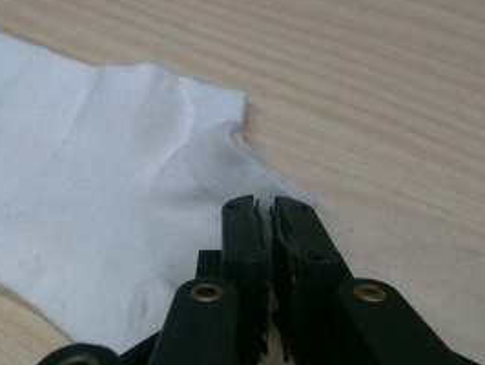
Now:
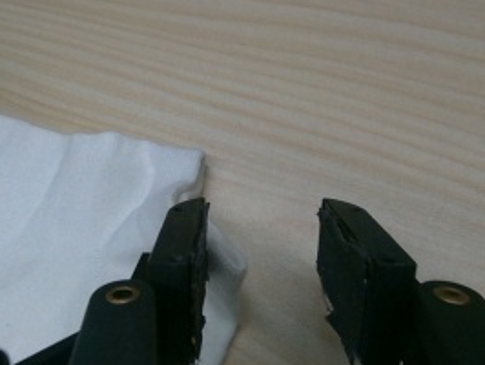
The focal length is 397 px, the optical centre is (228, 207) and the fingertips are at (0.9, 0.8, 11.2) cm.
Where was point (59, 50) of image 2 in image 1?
out of view
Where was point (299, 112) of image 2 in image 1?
[323, 79]
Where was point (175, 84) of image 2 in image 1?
[192, 39]
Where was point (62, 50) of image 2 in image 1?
out of view
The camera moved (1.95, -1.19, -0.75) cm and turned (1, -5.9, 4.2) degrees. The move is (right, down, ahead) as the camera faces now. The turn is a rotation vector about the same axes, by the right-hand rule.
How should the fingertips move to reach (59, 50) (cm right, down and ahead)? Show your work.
Same point in image 1: out of view, so can't triangulate
Estimated depth ~ 18.4 cm
Right of the camera = (x - centre x) * depth / focal length = (59 - 228) * 18.4 / 397 = -7.8 cm
Down from the camera = (y - centre y) * depth / focal length = (50 - 207) * 18.4 / 397 = -7.3 cm
Offset = (right, down, depth) - fingertips = (-7.8, -7.3, 18.4) - (0.9, 0.8, 11.2) = (-8.7, -8.1, 7.2) cm
Between the fingers? no
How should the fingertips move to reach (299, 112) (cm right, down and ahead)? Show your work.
Same point in image 1: (323, 79)
Lens distortion: small
With the camera's turn undone = (323, 79) rotated by (-1, 5.9, -4.2) degrees = (357, 75)
Parallax in x = 357 - 299 = 58 px
Pixels from centre = 357 - 228 = 129 px
Depth = (focal length * move right - pixels from centre * move ahead) / parallax = (397 * 1.95 - 129 * (-0.75)) / 58 = (774.15 - (-96.75)) / 58 = 870.9 / 58 = 15.0 cm
Right of the camera = (x - centre x) * depth / focal length = (299 - 228) * 15.0 / 397 = 2.7 cm
Down from the camera = (y - centre y) * depth / focal length = (112 - 207) * 15.0 / 397 = -3.6 cm
Offset = (right, down, depth) - fingertips = (2.7, -3.6, 15.0) - (0.9, 0.8, 11.2) = (1.8, -4.4, 3.8) cm
Between the fingers? no
